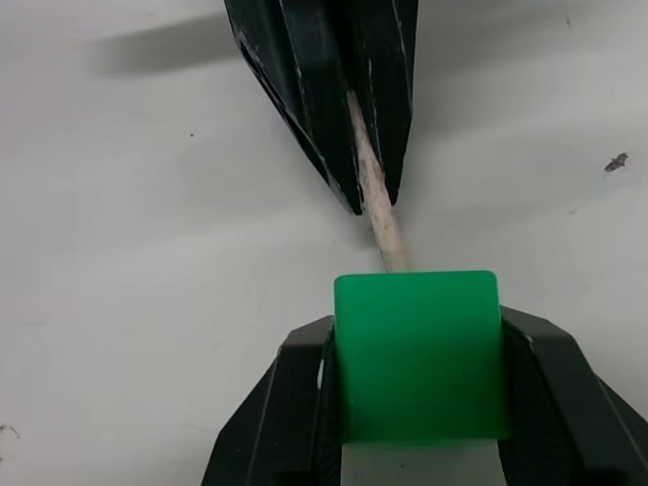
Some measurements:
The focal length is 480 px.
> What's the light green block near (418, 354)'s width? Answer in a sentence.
The width of the light green block near (418, 354) is 2.6 centimeters.
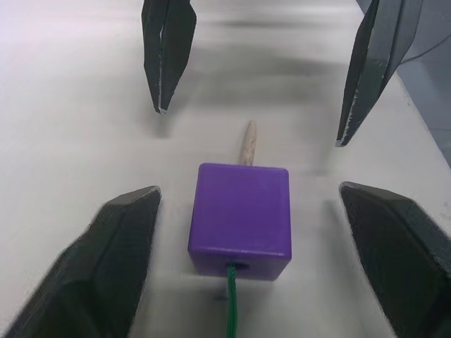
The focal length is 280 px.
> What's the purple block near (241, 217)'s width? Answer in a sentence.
The width of the purple block near (241, 217) is 2.8 centimeters.
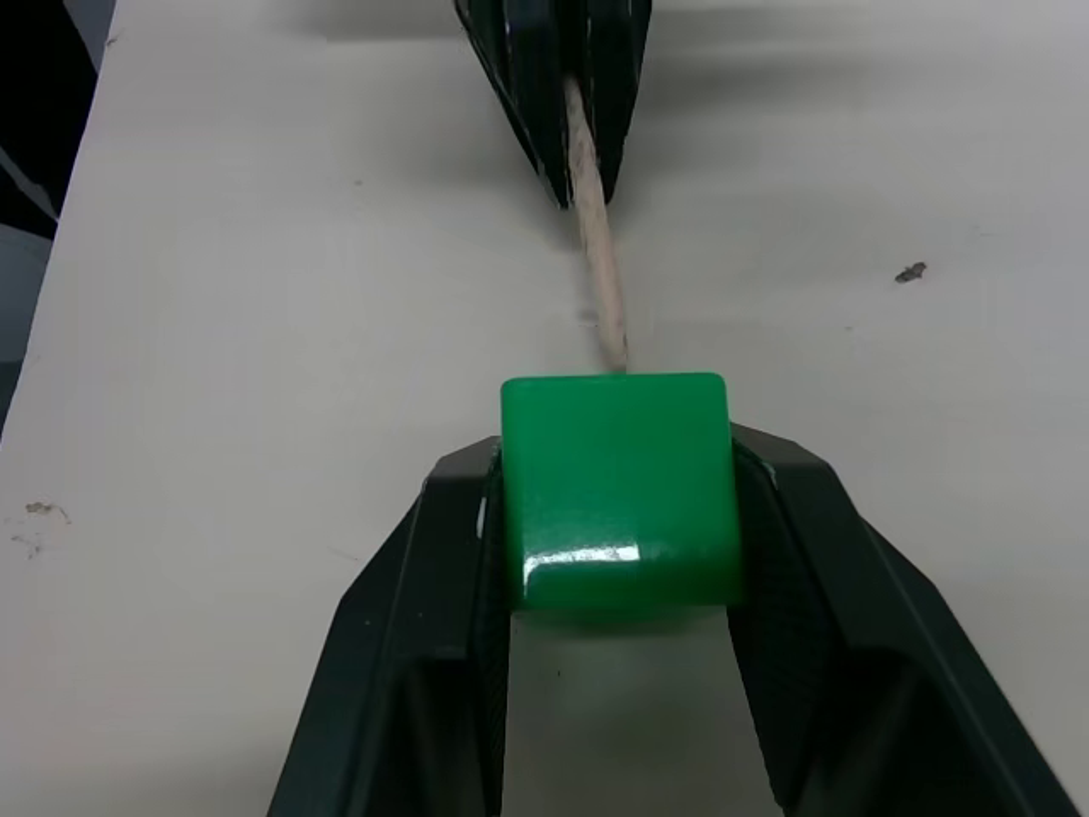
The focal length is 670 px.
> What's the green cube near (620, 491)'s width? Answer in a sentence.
The width of the green cube near (620, 491) is 2.7 centimeters.
